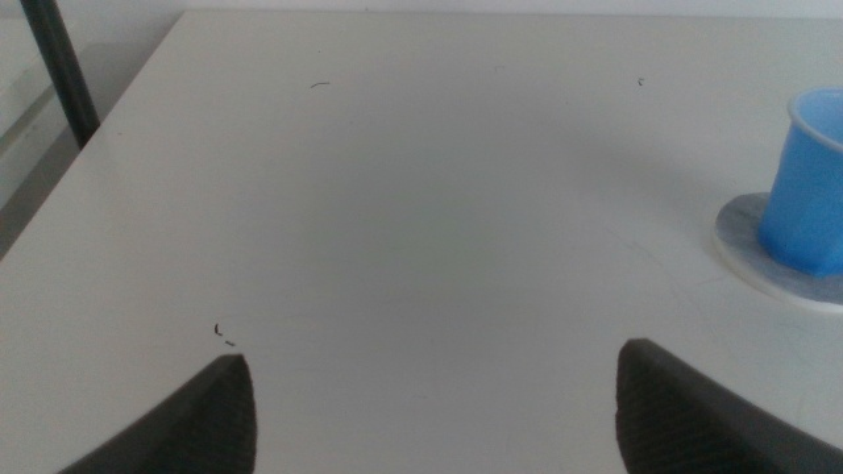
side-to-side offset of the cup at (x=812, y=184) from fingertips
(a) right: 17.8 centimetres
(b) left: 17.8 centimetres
(a) right: 17.8 centimetres
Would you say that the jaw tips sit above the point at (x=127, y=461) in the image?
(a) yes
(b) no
(a) yes
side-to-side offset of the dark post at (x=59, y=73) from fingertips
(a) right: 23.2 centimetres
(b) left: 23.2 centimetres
(b) left: 23.2 centimetres
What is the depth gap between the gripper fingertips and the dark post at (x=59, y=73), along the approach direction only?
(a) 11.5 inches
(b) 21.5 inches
(a) 11.5 inches
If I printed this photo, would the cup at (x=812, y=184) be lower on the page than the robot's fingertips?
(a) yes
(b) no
(b) no
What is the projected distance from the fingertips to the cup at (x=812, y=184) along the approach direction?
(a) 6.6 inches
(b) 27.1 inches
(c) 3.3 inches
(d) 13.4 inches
(a) 6.6 inches
